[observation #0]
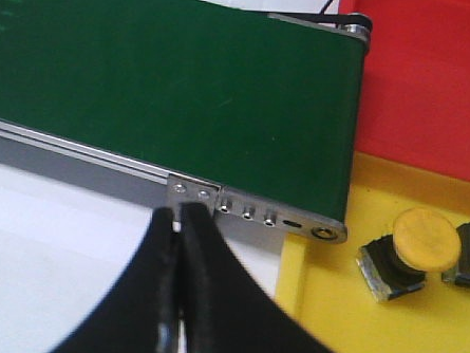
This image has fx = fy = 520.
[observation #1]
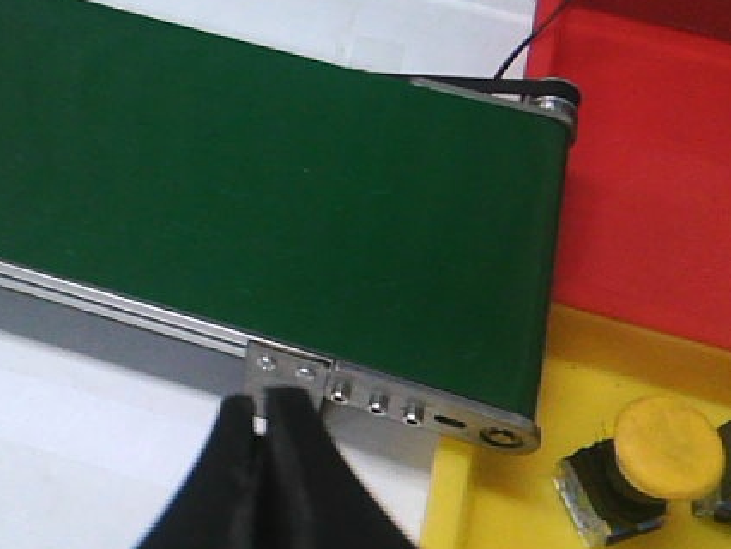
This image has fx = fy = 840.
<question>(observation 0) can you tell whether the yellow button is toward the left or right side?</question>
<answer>Right</answer>
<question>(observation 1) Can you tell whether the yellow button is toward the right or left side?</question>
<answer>Right</answer>
